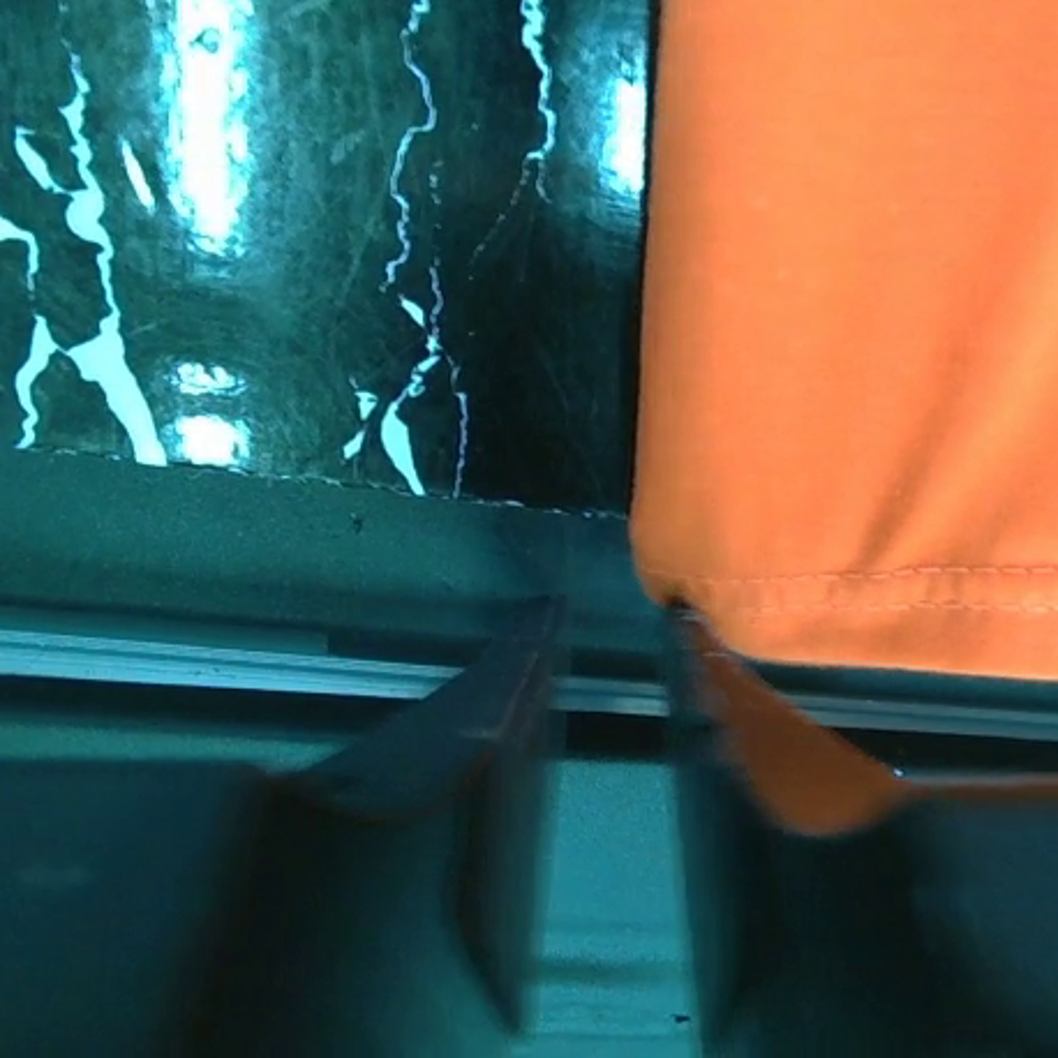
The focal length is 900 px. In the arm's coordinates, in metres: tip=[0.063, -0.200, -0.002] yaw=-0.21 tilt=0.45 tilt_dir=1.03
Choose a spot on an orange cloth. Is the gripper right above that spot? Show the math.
Orange cloth: pixel (999, 324)
Going straight down, the gripper lands at: (605, 616)
Error right in the image: about 0.048 m
Error up in the image: about 0.054 m
Image right, in the arm's axes = (cos(yaw), sin(yaw)) = (cos(-0.21), sin(-0.21)) = (0.978, -0.208)
Image up, in the arm's axes = (-sin(yaw), cos(yaw)) = (0.208, 0.978)
Move = error right * image right + error up * image up = 0.048 * (0.978, -0.208) + 0.054 * (0.208, 0.978) = (0.058, 0.043) m
Target = tip + move = (0.063, -0.200) + (0.058, 0.043) = (0.121, -0.157) m
Distance to move = sqrt(0.058^2 + 0.043^2) = 0.072 m
Lined up (within 0.02 m)? 0.072 >= 0.02, so no
